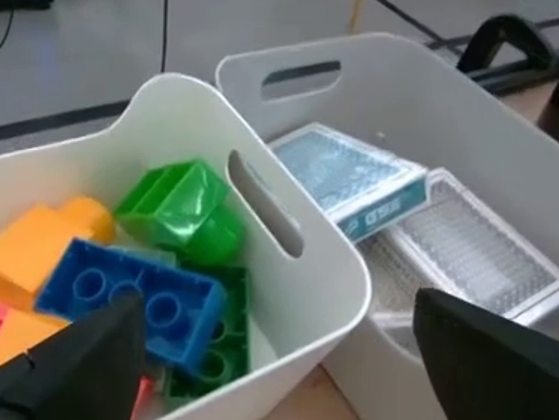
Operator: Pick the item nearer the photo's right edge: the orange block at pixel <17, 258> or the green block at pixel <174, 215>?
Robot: the green block
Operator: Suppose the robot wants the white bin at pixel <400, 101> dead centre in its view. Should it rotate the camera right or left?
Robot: right
